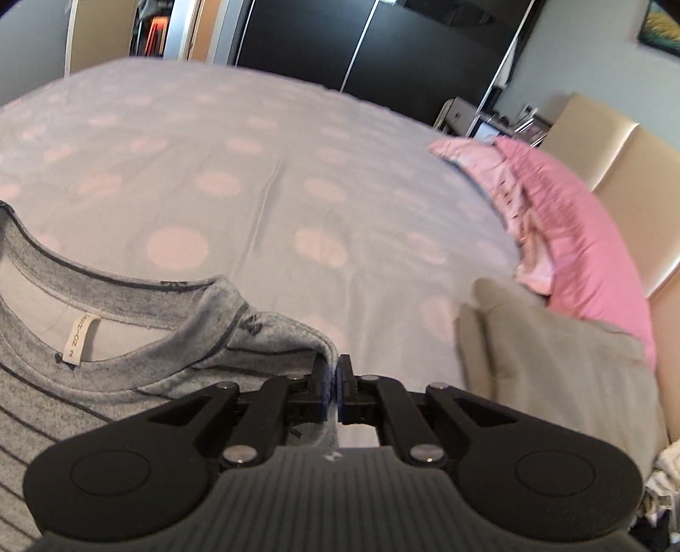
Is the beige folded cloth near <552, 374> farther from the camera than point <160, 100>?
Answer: no
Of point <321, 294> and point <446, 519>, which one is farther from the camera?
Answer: point <321, 294>
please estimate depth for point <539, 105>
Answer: 114.4cm
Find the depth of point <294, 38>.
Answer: 149.5cm
